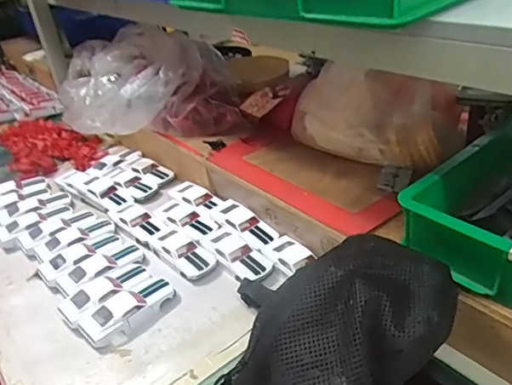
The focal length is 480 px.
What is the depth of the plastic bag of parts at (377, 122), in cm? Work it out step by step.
Edges: (295, 106), (464, 138)
True span: about 27.6 cm
Span in pixels = sqrt((464 - 295)^2 + (138 - 106)^2) = 172 px
Distance from the camera = focal length * true span / span in pixels = 480 * 27.6 / 172 = 77.0 cm
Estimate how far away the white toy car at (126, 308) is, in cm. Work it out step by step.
Edges: (88, 341), (169, 282)
True span: about 13.8 cm
Span in pixels = sqrt((169 - 88)^2 + (341 - 282)^2) = 100 px
Distance from the camera = focal length * true span / span in pixels = 480 * 13.8 / 100 = 66.2 cm
